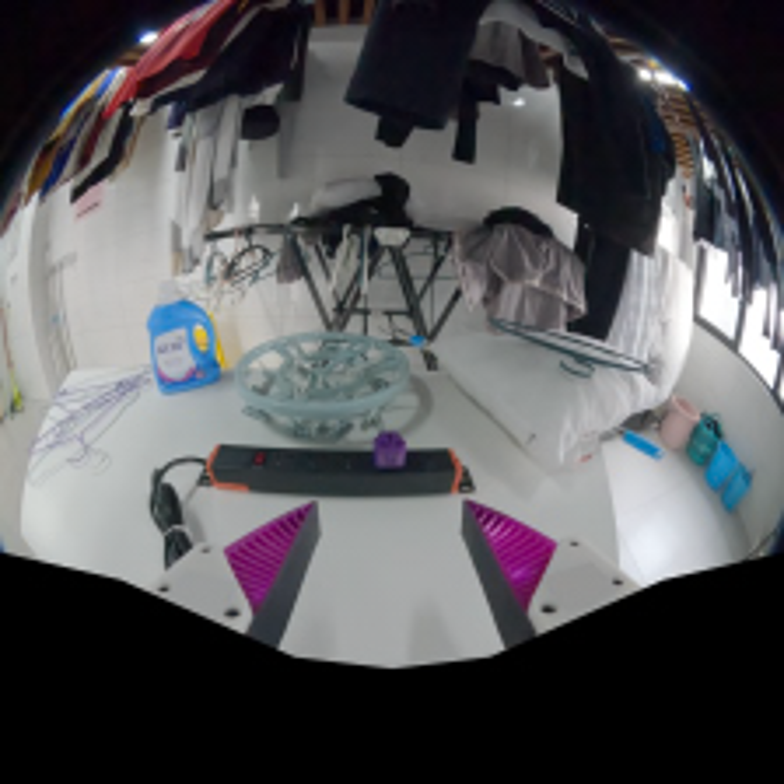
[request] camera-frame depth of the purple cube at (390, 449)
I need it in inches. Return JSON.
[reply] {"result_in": 13.7}
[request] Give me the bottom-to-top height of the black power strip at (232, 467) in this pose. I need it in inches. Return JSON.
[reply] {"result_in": 1.7}
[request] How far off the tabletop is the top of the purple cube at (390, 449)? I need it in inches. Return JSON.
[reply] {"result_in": 3.0}
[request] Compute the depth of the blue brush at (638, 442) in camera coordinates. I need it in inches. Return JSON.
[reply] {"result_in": 19.2}
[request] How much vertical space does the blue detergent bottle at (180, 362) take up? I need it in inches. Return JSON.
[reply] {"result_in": 8.0}
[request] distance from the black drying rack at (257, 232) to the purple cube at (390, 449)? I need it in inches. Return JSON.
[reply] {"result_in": 39.8}
